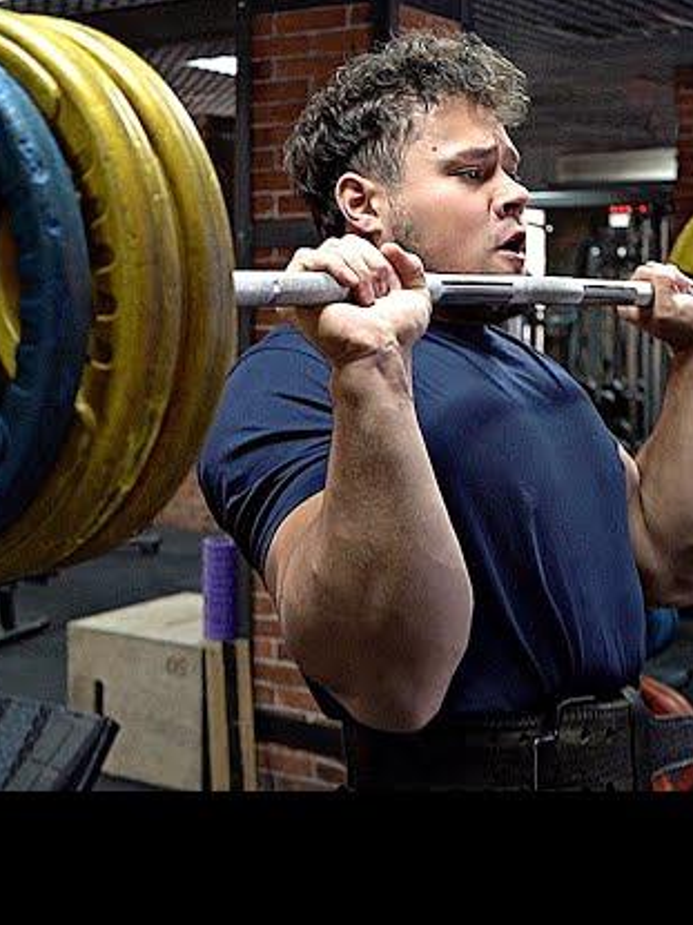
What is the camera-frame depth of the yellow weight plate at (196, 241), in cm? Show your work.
Edge pixels: (69, 21), (107, 550)
True size across the line of sight ≈ 29.3 cm
Size in pixels = sqrt((107 - 69)^2 + (550 - 21)^2) = 530 px
Focal length ≈ 1350 px
Distance from the camera = focal length * true size / size in pixels = 1350 * 29.3 / 530 = 74.6 cm
